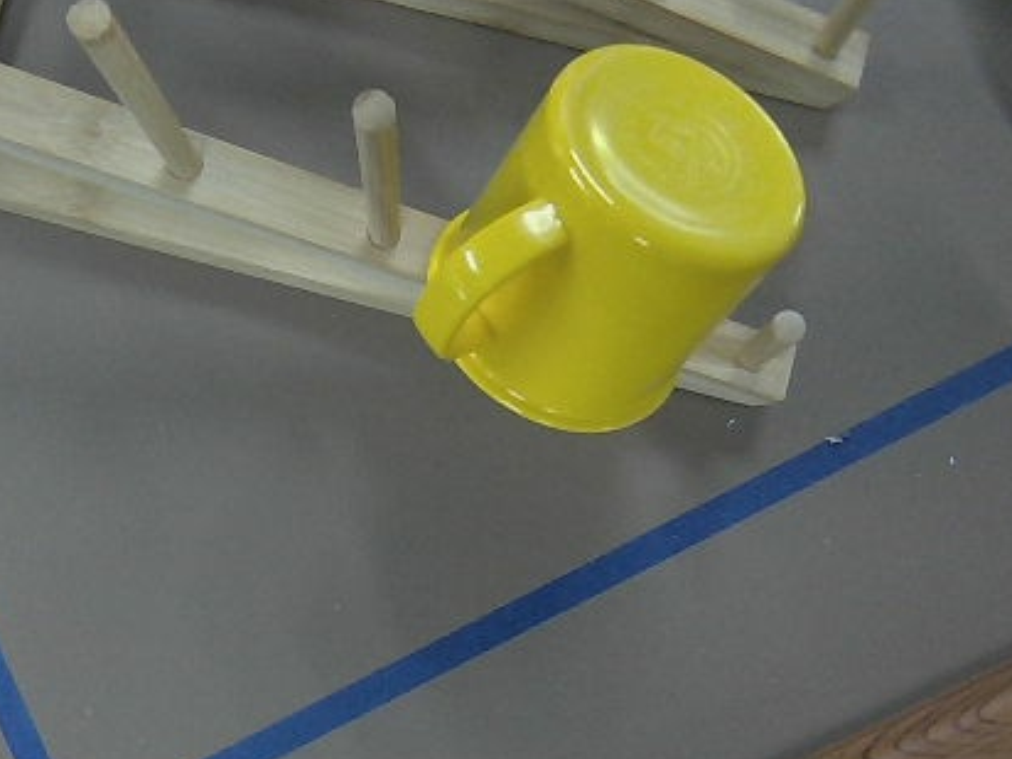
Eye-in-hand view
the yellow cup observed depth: 24.6 centimetres
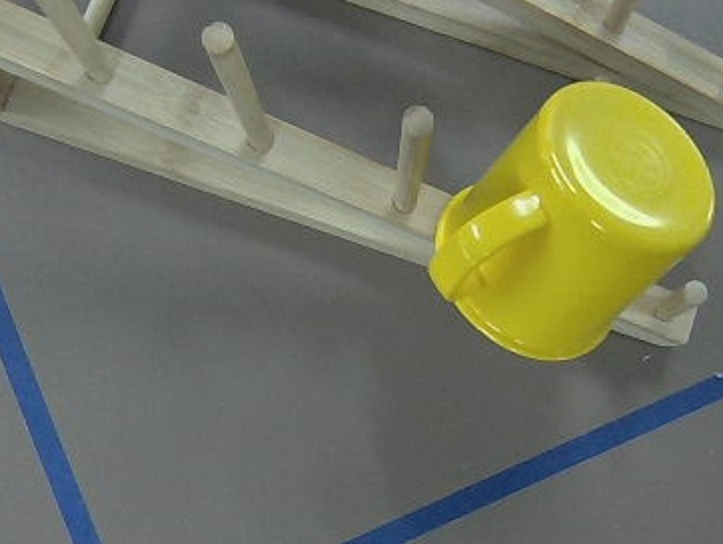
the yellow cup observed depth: 27.8 centimetres
